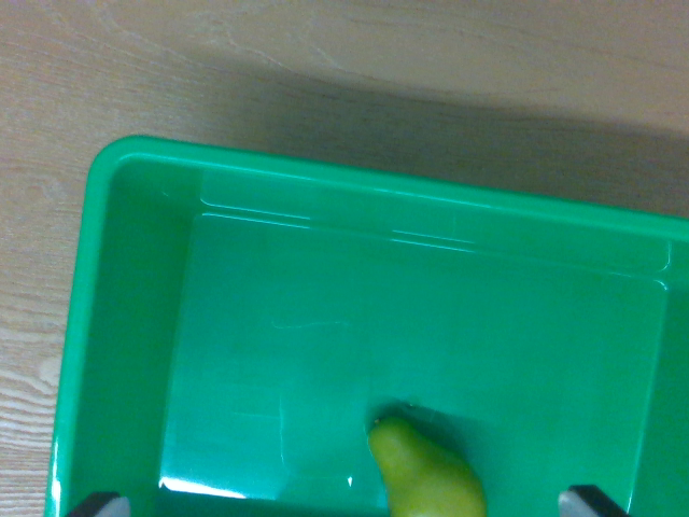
Compared with point column 320, row 416, is the green bin at column 128, row 324 farther from the camera? True or false?
False.
